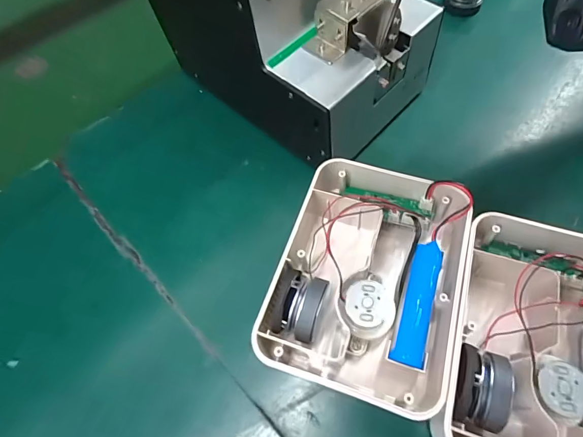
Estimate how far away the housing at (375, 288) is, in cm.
22.5
